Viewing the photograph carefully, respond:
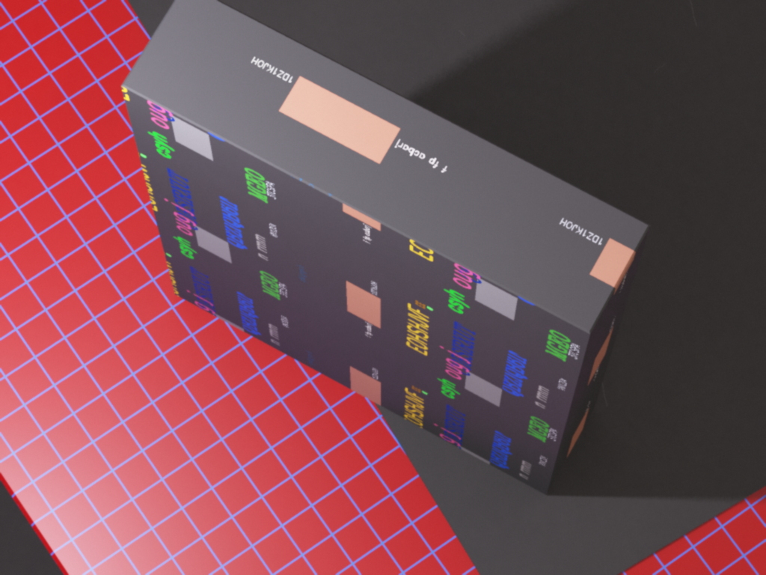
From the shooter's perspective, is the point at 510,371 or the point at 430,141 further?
the point at 510,371

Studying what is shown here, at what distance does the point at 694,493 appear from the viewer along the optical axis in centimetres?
133.4

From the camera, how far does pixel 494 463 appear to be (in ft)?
4.363

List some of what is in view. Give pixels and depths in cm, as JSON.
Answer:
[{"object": "box", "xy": [379, 239], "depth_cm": 108.6}]

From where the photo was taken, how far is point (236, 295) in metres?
1.297

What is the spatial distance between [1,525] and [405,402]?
0.870 metres

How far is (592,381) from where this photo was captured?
3.996ft

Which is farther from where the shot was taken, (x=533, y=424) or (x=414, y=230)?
(x=533, y=424)

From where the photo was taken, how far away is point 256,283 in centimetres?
125.5

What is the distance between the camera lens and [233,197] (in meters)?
1.144

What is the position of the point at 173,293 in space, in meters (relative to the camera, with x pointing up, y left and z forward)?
(-0.003, 0.108, 1.367)

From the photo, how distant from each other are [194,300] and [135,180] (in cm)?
7.7

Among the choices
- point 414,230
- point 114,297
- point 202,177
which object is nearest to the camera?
point 414,230

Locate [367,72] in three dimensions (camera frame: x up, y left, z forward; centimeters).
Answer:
(11.3, 0.8, 140.0)

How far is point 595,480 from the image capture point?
1336 millimetres

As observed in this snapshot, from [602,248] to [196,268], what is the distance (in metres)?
0.291

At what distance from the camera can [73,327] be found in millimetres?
1361

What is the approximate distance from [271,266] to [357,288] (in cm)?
5.9
